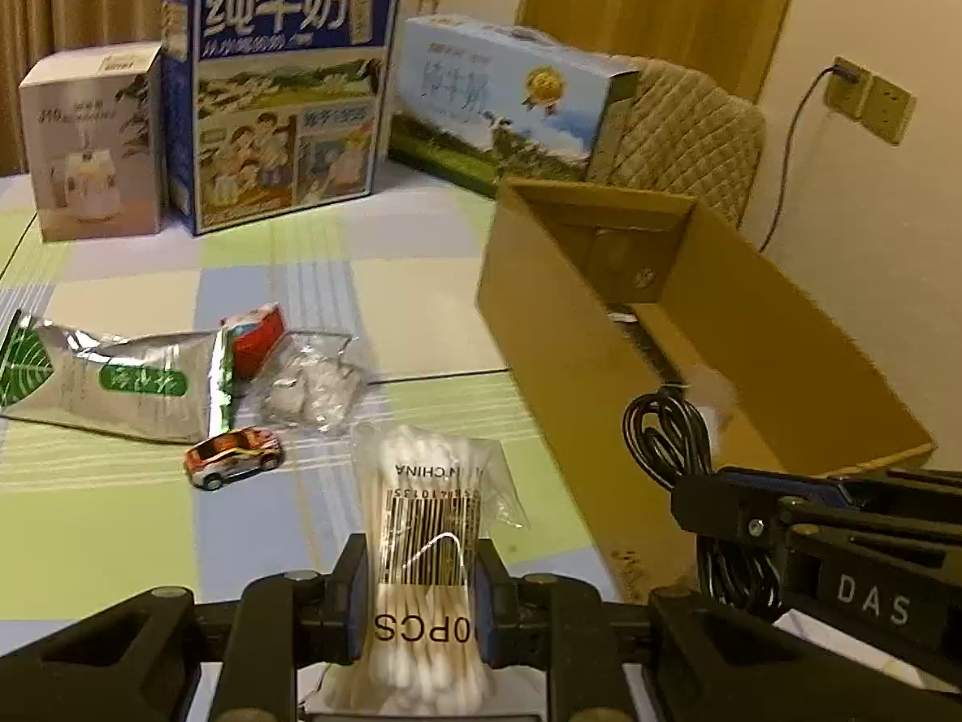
### Comparing the humidifier box near [94, 141] with the toy car near [233, 455], is it an error to call the humidifier box near [94, 141] the larger one?
no

### If the humidifier box near [94, 141] were dragged vertically to the bottom of the photo, would the bottom-right quarter contain it?
no

### For a product photo, which of the toy car near [233, 455] or the humidifier box near [94, 141] would need the bigger light tent?
the humidifier box

